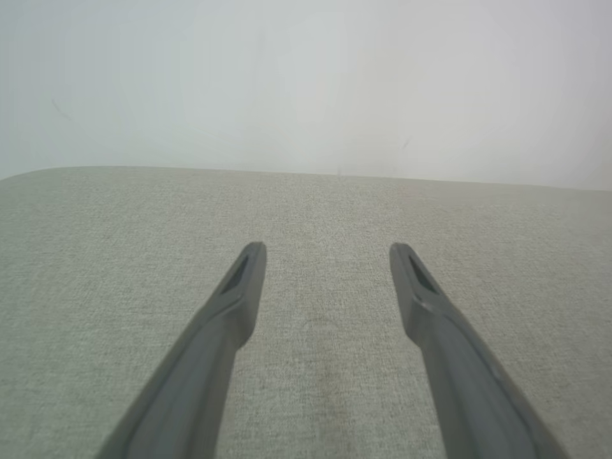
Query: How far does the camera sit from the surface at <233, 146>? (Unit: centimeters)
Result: approximately 55.4 centimeters
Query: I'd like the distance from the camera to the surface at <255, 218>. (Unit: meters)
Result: approximately 0.281 meters
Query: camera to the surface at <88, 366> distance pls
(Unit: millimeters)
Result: approximately 161 millimeters
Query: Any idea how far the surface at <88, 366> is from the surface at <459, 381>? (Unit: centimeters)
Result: approximately 18.4 centimeters
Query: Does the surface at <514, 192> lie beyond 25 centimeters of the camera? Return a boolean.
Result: true
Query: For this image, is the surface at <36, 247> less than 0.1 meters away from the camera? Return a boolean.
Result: false
